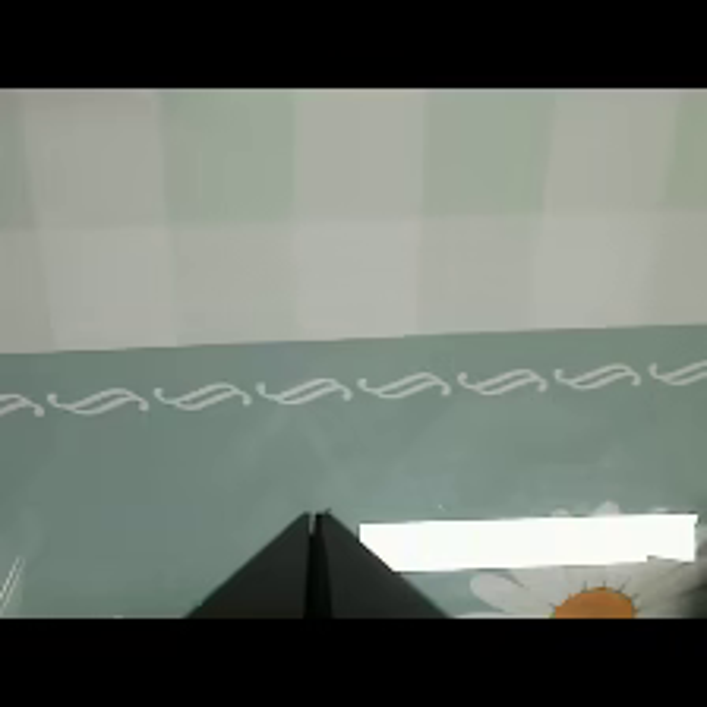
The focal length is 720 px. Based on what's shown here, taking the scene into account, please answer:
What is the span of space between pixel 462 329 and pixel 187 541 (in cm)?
14.0

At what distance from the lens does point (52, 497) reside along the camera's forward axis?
28.7 cm

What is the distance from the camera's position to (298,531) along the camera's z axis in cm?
17.9

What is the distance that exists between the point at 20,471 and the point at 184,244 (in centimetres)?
11.0

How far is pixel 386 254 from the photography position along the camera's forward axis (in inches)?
10.34

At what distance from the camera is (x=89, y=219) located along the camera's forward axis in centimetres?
24.8

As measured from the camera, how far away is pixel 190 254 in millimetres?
256

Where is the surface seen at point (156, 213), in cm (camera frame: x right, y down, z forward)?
(-5.2, -6.2, 24.9)

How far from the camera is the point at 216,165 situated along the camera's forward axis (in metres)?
0.245

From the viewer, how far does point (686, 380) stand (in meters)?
0.295

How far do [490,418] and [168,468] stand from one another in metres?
0.130

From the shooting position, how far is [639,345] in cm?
28.7

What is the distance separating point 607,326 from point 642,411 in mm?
43

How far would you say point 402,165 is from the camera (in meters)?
0.251

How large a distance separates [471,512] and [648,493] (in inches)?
3.09

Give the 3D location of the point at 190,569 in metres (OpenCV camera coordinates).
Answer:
(-0.049, 0.074, 0.304)

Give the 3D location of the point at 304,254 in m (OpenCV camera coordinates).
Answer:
(-0.001, -0.050, 0.260)

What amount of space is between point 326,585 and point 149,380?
0.134 meters
